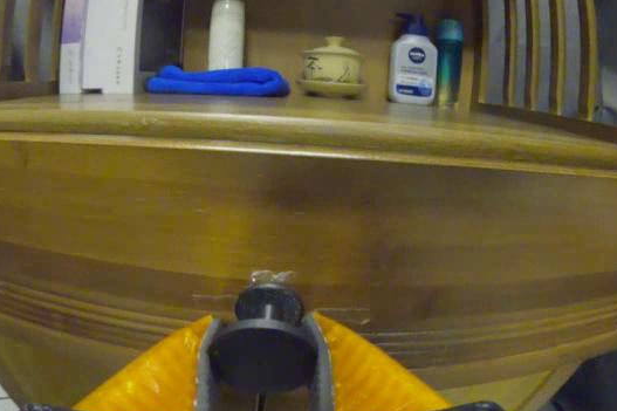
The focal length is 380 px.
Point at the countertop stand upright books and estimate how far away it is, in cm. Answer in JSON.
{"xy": [129, 0], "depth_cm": 33.3}
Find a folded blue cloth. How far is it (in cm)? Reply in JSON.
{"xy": [219, 82], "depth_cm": 36.7}
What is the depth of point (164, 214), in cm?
14.4
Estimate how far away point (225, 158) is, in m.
0.136
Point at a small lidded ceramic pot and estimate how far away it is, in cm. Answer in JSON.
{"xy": [331, 67], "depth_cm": 42.0}
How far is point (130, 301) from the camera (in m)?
0.157
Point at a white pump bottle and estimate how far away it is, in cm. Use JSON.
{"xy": [226, 22], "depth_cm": 44.3}
